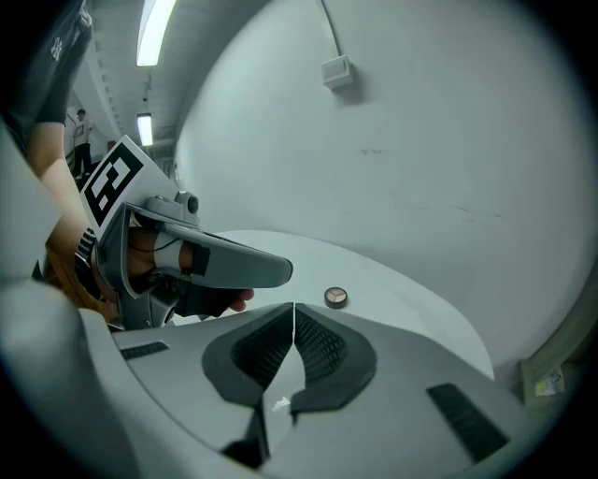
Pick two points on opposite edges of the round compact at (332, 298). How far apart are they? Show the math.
Actual span ≈ 5.0 cm
Endpoints: (324, 298), (348, 298)
Span in the image = 348 - 324 = 24 px
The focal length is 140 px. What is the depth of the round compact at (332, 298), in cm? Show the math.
Distance from the camera = focal length × actual span / span in the image = 140 × 5.0 / 24 = 29.2 cm
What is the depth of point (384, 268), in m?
0.371
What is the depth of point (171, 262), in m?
0.073
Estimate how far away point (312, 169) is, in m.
0.499
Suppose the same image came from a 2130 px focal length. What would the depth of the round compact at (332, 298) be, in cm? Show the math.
Distance from the camera = focal length × actual span / span in the image = 2130 × 5.0 / 24 = 443.8 cm
